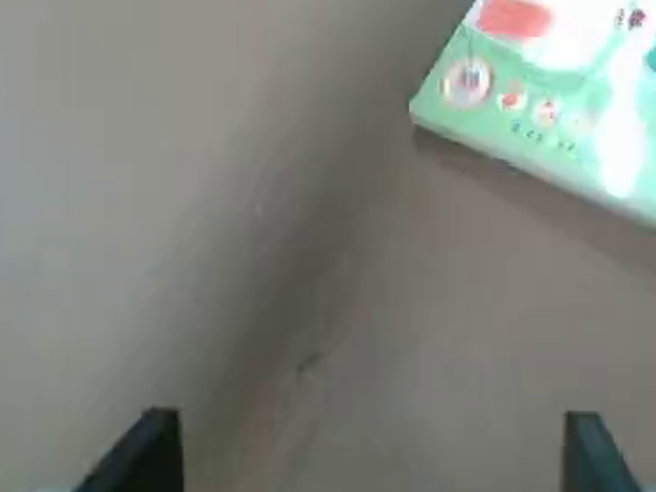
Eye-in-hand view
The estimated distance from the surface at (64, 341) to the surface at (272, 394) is 15.8cm.
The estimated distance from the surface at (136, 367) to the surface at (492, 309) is 21.4cm.
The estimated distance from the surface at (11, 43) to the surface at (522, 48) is 44.1cm.
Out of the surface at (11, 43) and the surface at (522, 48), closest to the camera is the surface at (522, 48).
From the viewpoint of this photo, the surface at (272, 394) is 37.0cm away.
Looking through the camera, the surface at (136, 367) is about 41.9cm away.
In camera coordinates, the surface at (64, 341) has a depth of 45.2cm.
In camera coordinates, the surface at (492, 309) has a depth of 32.7cm.
